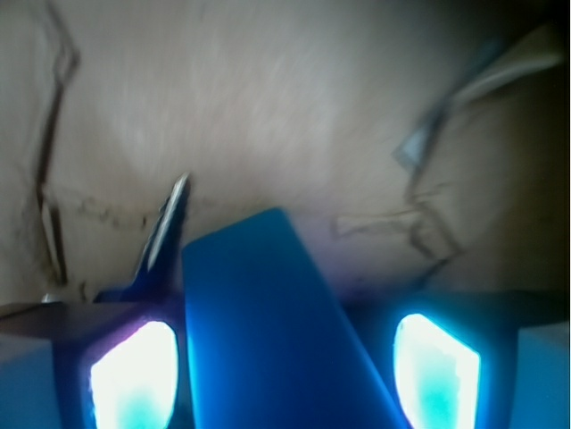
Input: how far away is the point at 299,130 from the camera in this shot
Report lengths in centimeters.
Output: 9.2cm.
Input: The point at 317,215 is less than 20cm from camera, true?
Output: Yes.
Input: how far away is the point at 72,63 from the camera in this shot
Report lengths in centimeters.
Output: 8.2cm.
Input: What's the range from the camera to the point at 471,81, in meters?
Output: 0.096m.
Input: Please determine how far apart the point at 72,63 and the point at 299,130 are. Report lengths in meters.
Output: 0.071m.
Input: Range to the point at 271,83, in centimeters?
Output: 9.0cm.
